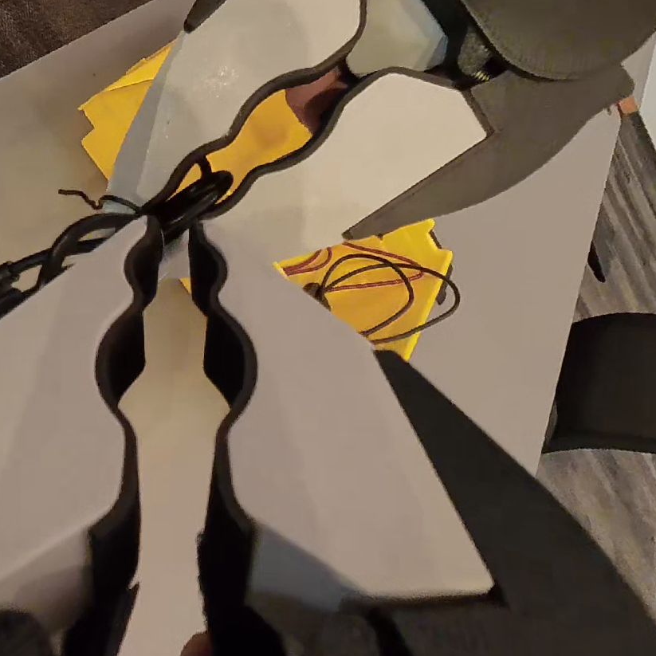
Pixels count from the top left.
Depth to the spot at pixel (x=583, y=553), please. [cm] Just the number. 7.7
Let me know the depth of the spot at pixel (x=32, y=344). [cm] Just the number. 8.7
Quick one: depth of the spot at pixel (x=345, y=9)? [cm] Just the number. 14.9
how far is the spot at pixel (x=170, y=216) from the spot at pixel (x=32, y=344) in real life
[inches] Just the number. 2.9
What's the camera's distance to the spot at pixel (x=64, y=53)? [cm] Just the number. 43.3
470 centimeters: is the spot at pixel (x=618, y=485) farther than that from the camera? no
